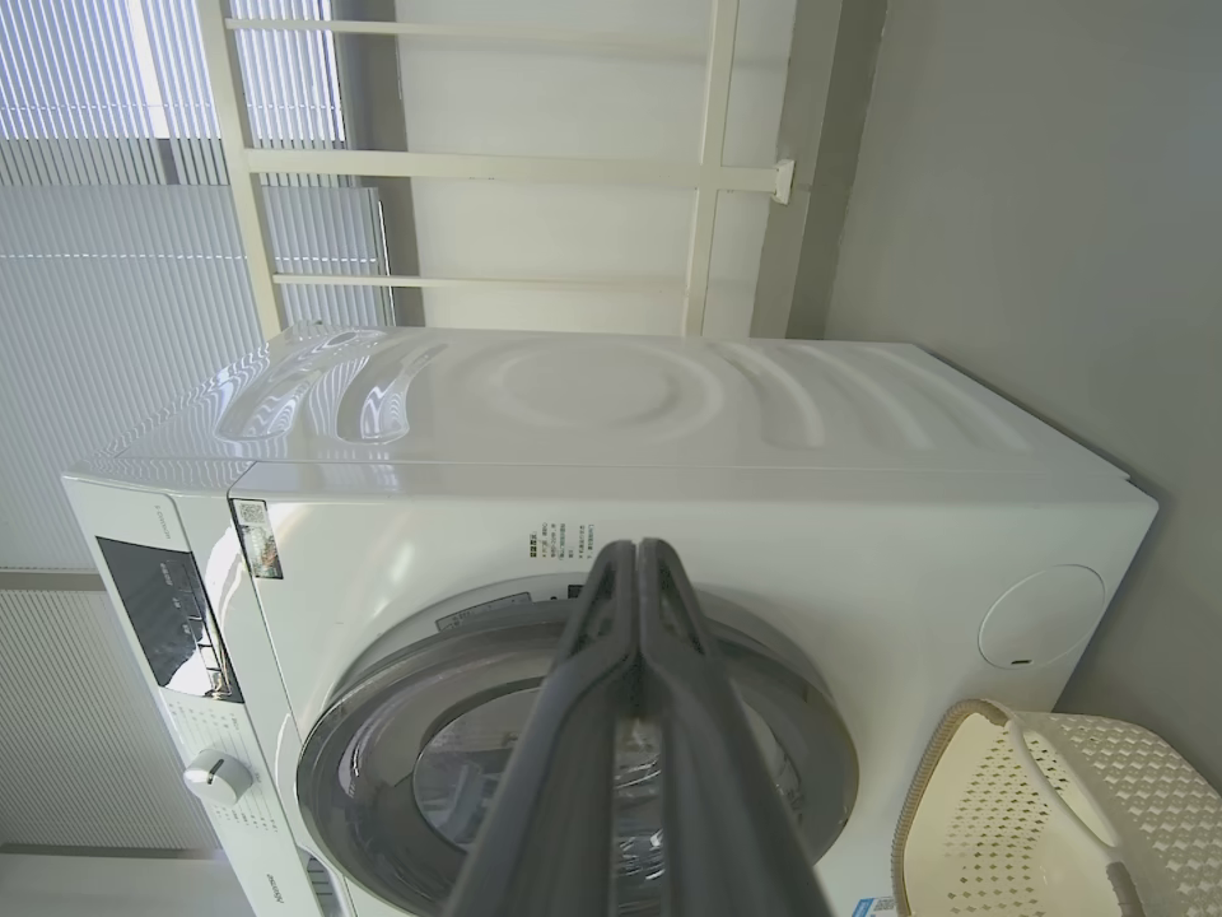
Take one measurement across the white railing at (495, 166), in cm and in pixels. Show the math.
True span ≈ 91.9 cm
Opposite edges: (226, 168), (792, 165)
Apparent span = √((792 − 226)² + (168 − 165)²) = 566 px
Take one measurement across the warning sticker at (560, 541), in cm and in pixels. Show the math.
True span ≈ 4.7 cm
Opposite edges: (528, 541), (595, 541)
Apparent span = 595 − 528 = 67 px
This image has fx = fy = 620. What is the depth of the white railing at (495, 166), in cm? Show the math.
Distance from the camera = focal length × true span / apparent span = 620 × 91.9 / 566 = 100.7 cm
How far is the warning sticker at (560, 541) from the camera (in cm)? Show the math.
Distance from the camera = focal length × true span / apparent span = 620 × 4.7 / 67 = 43.5 cm
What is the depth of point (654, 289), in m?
1.172
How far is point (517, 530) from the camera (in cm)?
43.9
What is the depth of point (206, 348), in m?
1.235
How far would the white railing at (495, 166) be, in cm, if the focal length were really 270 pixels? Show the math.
Distance from the camera = focal length × true span / apparent span = 270 × 91.9 / 566 = 43.8 cm
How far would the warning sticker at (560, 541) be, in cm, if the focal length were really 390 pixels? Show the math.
Distance from the camera = focal length × true span / apparent span = 390 × 4.7 / 67 = 27.4 cm
